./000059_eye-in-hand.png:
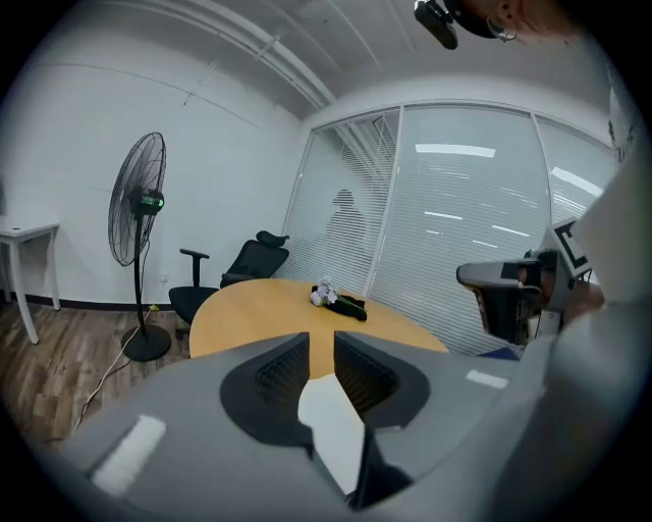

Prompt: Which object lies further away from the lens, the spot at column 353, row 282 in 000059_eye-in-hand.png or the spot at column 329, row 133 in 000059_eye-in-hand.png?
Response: The spot at column 329, row 133 in 000059_eye-in-hand.png.

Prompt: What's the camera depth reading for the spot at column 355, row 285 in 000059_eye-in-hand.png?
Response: About 43.9 inches.

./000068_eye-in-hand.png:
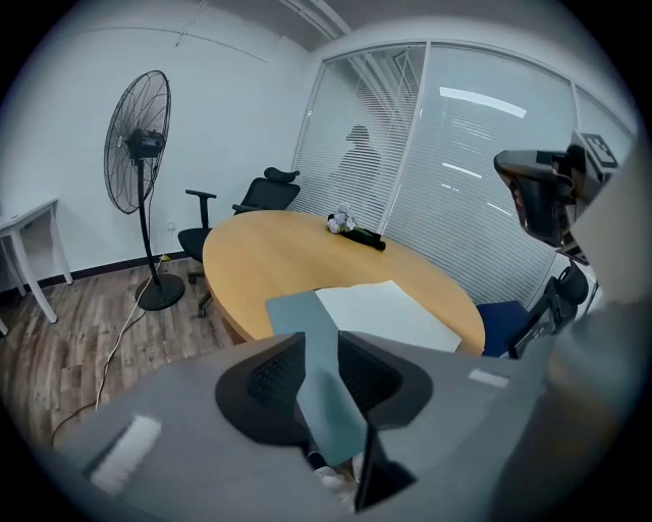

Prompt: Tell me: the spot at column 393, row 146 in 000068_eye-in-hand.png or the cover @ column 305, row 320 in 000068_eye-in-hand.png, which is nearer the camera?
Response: The cover @ column 305, row 320 in 000068_eye-in-hand.png.

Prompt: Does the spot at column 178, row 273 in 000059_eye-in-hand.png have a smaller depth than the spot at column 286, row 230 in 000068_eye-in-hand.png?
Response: Nope.

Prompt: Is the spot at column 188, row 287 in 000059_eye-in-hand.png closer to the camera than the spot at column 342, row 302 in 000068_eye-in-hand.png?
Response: Nope.

